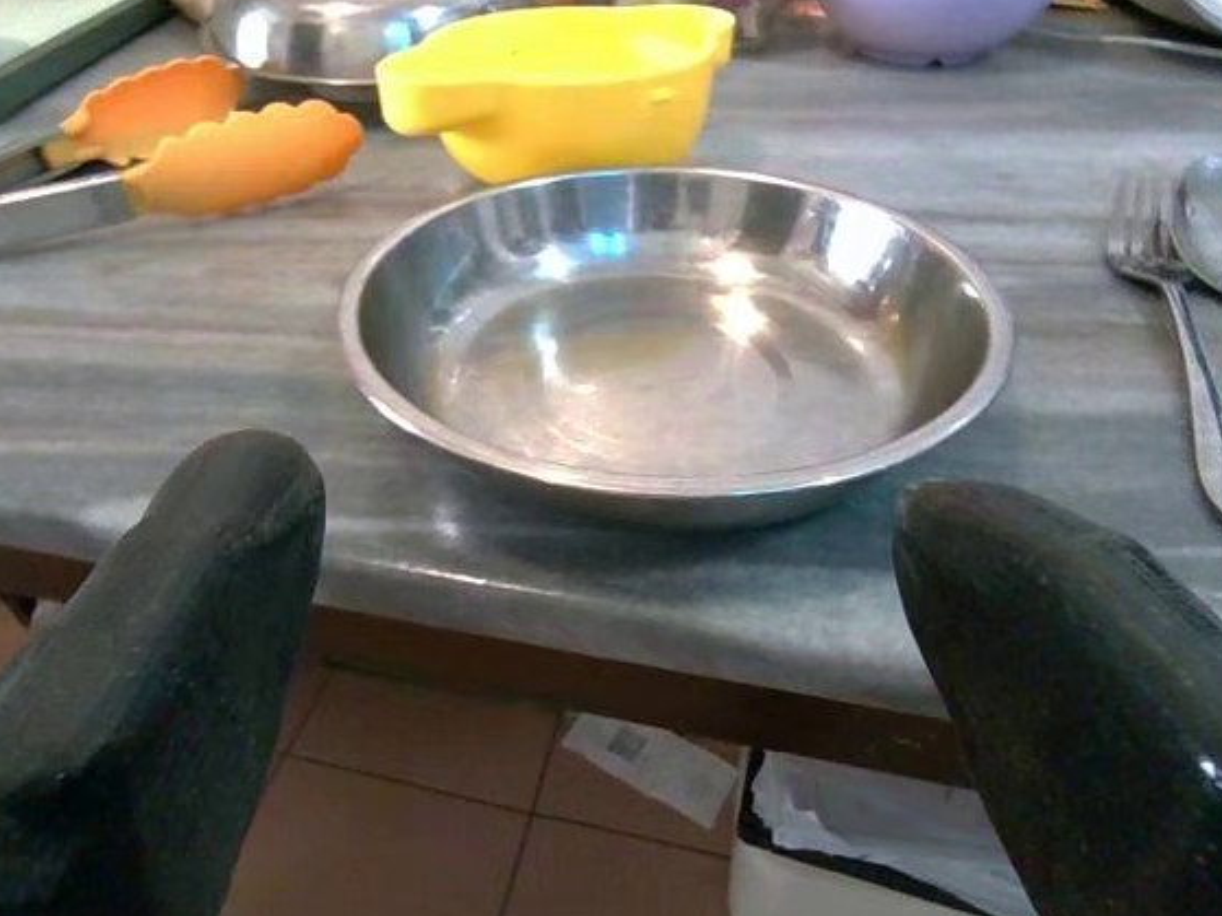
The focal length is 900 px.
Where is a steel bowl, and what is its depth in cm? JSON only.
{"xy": [674, 339], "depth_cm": 25.3}
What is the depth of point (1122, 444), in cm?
21.7
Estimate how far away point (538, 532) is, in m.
0.199
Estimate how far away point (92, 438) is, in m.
0.227
